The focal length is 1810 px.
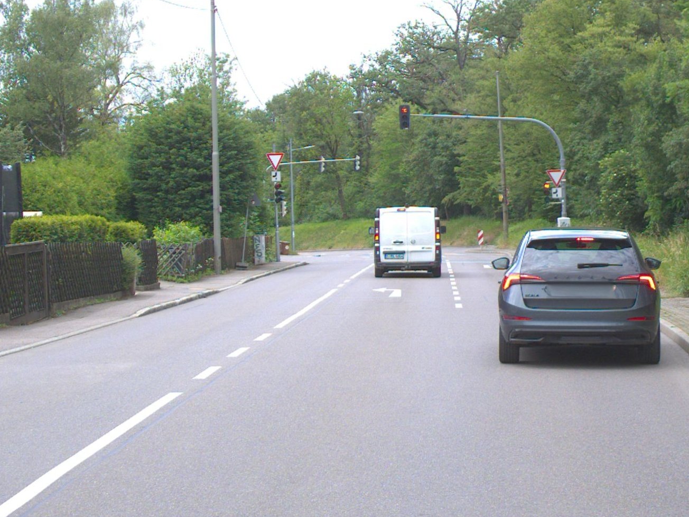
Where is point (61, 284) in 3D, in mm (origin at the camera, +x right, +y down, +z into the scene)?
(-5021, 458, 32201)

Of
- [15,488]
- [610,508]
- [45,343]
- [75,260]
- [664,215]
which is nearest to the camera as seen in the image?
[610,508]

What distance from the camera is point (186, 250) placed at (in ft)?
164

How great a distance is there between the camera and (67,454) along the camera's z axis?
12649mm

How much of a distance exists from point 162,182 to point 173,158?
3.49 feet

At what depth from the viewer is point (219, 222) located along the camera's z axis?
5948cm

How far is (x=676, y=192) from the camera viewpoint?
69.4 meters

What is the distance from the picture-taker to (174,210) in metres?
59.7

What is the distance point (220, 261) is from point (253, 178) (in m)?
8.15

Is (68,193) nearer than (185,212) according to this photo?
Yes

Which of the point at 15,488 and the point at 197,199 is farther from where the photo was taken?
the point at 197,199

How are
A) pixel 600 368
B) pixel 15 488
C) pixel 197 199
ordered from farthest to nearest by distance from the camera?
pixel 197 199
pixel 600 368
pixel 15 488

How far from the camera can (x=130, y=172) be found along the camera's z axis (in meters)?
62.6

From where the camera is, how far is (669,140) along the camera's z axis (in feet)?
225

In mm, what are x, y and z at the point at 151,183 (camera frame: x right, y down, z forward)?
(-6443, -2489, 60365)

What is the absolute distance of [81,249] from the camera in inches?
1352

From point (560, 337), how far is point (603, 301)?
1.83 feet

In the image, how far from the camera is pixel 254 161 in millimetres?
60636

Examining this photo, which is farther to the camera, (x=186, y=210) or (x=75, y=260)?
(x=186, y=210)

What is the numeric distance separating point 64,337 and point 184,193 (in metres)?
31.9

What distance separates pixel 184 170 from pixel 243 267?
401 cm

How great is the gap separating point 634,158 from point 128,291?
44092 millimetres

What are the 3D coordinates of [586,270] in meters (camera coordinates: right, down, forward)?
(2.46, 0.13, 18.33)
